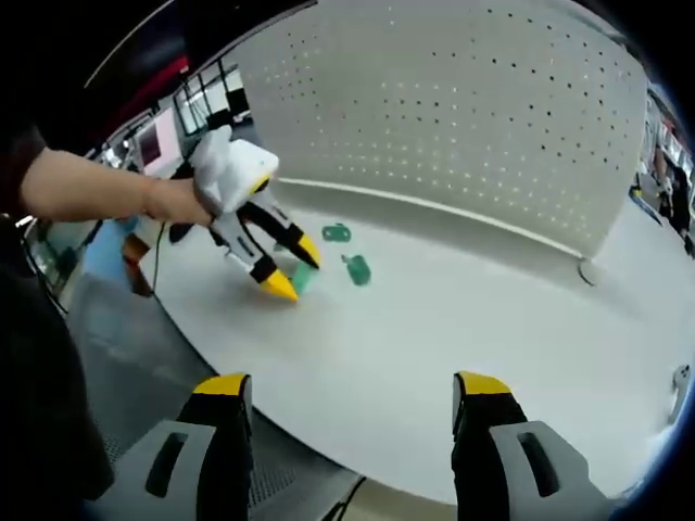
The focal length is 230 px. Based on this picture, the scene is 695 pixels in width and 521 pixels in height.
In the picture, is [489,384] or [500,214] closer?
[489,384]

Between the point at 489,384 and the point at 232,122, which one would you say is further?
the point at 232,122

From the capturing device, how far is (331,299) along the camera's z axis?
27.5 cm

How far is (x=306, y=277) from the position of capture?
0.974 feet

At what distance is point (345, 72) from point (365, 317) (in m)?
0.355

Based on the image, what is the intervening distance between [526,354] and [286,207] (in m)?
0.458

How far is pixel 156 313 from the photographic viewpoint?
0.310 m

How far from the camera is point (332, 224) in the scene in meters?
0.373

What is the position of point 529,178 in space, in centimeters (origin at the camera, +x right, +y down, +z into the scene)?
(25.1, -12.8, 23.5)

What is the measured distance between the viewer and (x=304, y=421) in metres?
0.181

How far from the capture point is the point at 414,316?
243 millimetres

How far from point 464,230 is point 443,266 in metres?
0.087

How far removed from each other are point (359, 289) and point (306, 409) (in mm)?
152

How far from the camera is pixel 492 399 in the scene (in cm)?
6.1

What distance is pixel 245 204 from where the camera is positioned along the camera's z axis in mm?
239

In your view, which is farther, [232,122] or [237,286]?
[232,122]

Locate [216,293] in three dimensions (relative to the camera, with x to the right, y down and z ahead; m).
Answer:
(-0.206, 0.038, 0.308)

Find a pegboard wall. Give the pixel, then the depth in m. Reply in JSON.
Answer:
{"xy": [455, 98], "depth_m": 0.217}
